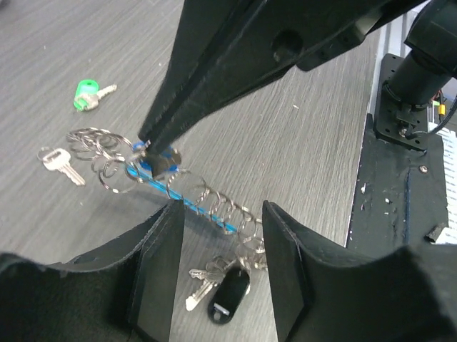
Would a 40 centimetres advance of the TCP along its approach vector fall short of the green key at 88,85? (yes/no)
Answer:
no
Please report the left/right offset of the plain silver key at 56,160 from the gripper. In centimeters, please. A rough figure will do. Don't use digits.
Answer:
left by seventeen centimetres
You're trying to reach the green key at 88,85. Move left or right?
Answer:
left
